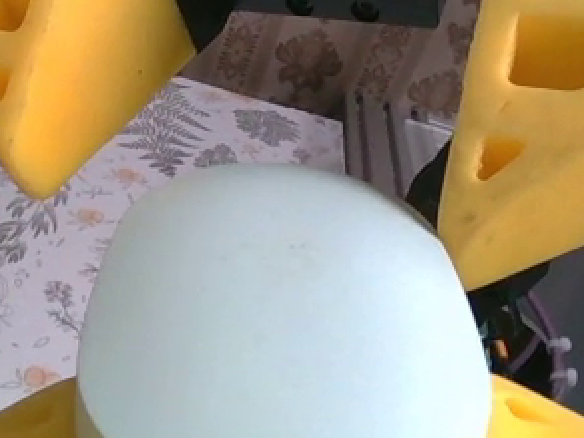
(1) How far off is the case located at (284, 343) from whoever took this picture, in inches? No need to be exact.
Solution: The camera is 3 inches from the case located at (284, 343).
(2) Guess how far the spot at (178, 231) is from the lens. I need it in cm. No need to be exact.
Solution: It's about 8 centimetres away.
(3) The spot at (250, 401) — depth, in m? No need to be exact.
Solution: About 0.06 metres from the camera.
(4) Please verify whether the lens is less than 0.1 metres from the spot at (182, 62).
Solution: no
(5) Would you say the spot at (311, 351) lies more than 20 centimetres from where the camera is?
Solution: no
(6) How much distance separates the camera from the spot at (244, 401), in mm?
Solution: About 65 millimetres.
